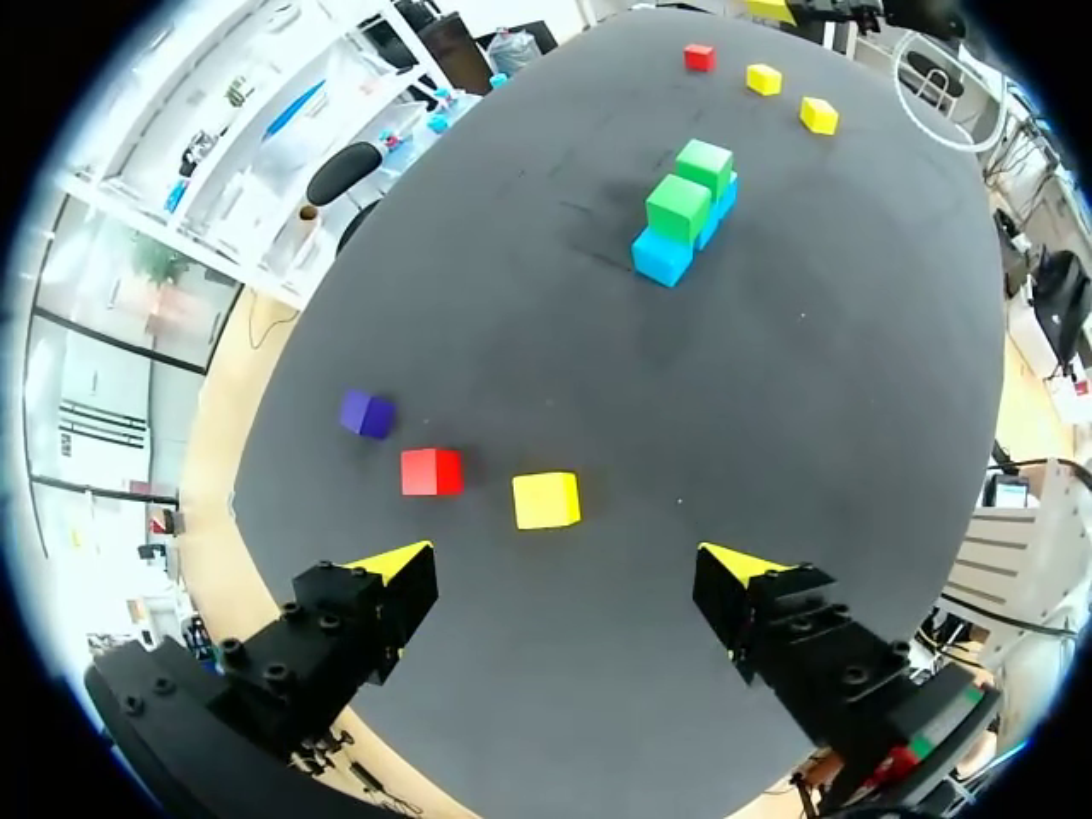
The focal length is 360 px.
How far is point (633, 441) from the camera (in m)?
0.22
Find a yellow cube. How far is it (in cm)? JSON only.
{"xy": [546, 499], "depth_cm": 19.3}
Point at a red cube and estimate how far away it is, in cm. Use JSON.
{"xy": [430, 473], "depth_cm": 21.6}
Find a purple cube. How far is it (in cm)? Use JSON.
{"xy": [367, 415], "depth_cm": 24.5}
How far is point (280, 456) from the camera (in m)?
0.31
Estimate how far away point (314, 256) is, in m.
1.08
